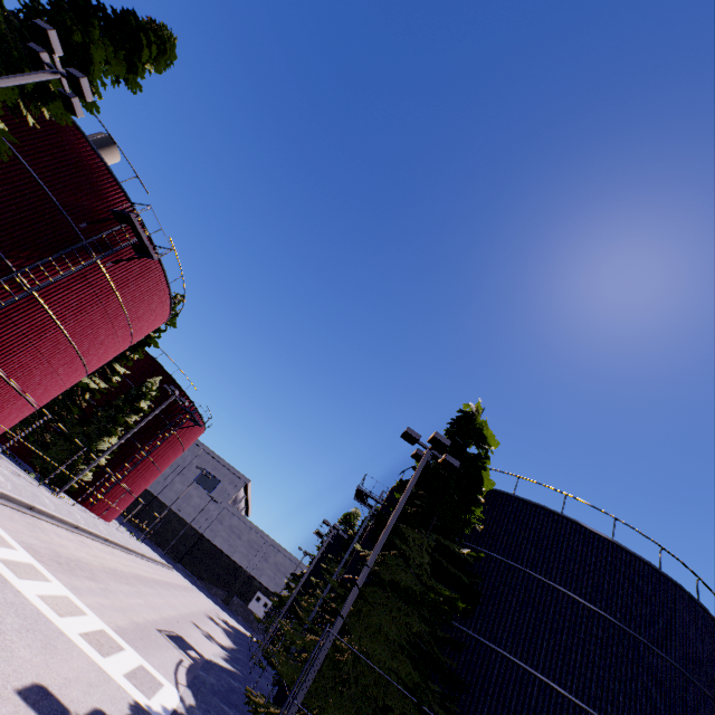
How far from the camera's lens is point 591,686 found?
12211mm

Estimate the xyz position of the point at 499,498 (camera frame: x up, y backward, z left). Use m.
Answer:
(-6.81, -17.23, -6.87)

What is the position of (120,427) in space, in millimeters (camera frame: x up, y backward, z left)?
(-5804, -29719, 19735)

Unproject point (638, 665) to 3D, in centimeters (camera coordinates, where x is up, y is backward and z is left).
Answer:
(-1100, -1278, -1005)

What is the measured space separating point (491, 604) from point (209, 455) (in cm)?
6096

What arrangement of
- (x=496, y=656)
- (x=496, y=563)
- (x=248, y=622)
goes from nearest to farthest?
1. (x=496, y=656)
2. (x=496, y=563)
3. (x=248, y=622)

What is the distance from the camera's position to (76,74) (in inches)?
441

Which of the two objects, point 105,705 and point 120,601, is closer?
point 105,705

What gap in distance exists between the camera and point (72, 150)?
16734 millimetres

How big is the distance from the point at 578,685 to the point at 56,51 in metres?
26.6

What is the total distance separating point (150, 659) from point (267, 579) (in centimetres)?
5446

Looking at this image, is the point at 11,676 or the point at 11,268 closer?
the point at 11,676

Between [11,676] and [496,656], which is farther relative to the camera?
[496,656]

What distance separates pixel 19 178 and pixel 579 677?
29259 mm

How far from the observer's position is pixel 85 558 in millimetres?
15461

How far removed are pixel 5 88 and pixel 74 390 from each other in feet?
68.6

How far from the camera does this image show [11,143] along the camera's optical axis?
1529 cm

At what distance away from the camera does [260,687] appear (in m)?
18.1

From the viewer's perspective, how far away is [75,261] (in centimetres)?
1738

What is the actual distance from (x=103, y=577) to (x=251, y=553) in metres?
49.8

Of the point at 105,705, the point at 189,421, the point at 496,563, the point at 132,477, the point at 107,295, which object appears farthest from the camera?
the point at 189,421

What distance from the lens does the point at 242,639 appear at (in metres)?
31.9

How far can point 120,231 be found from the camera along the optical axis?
18641 millimetres
